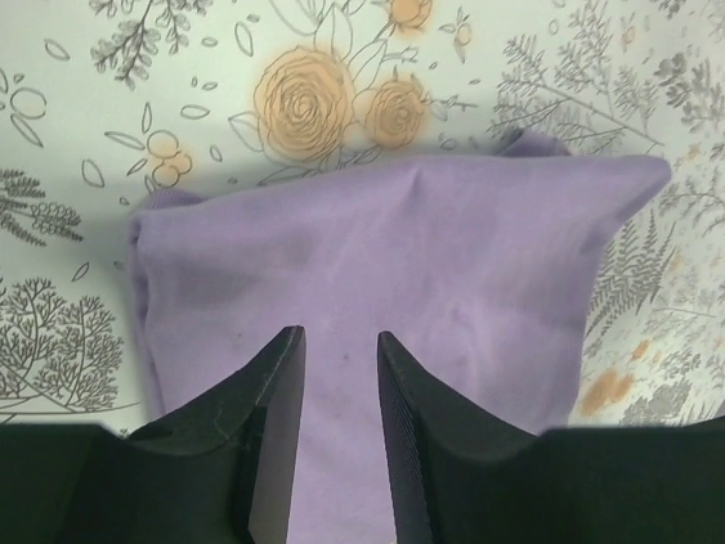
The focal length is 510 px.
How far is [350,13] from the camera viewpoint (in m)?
0.175

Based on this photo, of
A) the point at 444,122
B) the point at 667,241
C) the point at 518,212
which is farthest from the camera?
the point at 667,241

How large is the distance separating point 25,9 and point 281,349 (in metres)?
0.108

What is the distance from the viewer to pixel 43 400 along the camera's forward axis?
0.164 m

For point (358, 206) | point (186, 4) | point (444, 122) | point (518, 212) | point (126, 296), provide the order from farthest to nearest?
point (518, 212) > point (444, 122) > point (358, 206) > point (126, 296) > point (186, 4)

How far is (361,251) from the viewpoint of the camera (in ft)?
0.700

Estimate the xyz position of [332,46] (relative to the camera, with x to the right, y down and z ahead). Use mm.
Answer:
(-10, -78, 176)

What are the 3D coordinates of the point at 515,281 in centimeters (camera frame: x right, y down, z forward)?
(8.3, 0.5, 27.6)

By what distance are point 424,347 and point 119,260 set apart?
0.154 m

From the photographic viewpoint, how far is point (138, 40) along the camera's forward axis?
0.141 m

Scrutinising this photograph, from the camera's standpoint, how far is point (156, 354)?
180 millimetres

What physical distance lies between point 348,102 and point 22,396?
0.496 ft

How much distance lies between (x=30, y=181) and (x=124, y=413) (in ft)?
0.296

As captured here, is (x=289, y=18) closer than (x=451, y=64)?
Yes

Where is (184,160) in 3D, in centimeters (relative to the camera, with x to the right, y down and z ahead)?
(-5.7, -3.6, 16.1)

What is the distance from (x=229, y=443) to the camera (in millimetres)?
66

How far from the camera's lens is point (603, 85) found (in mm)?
270

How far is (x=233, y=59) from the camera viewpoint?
0.158 metres

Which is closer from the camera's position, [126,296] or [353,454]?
[126,296]

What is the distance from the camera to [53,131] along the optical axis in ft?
0.450

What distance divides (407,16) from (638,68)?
0.537 ft

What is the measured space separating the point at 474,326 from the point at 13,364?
0.688 ft

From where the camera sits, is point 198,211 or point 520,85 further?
point 520,85
